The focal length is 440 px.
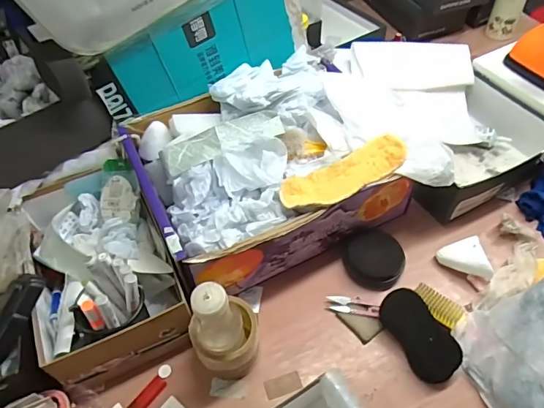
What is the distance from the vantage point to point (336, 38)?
3.594ft

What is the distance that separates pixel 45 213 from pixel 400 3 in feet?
3.089

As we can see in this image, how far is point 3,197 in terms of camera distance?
0.615m

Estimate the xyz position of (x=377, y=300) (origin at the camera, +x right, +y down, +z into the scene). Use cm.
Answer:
(15.9, 14.5, 66.2)

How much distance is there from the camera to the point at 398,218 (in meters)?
0.764

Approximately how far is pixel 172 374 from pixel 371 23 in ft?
3.033

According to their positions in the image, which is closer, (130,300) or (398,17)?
(130,300)

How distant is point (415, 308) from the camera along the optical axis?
2.055ft

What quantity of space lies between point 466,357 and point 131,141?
23.44 inches

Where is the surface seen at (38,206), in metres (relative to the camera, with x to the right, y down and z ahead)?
(-0.383, 0.004, 0.721)

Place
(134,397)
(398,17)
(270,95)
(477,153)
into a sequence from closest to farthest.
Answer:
(134,397)
(270,95)
(477,153)
(398,17)

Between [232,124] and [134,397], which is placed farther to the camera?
[232,124]

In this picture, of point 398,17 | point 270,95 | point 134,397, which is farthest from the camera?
point 398,17

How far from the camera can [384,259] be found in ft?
2.260

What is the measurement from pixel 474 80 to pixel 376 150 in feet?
1.191

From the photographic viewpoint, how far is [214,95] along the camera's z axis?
739mm

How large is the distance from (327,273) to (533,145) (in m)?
0.466

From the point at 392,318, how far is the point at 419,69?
0.508m

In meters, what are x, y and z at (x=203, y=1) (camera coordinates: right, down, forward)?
(-0.102, -0.303, 0.657)

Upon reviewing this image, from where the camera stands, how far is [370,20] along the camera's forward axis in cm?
109.9

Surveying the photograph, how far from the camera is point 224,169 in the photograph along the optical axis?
0.648 metres

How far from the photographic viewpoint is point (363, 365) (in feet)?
2.021

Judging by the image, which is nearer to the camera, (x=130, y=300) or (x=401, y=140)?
(x=130, y=300)
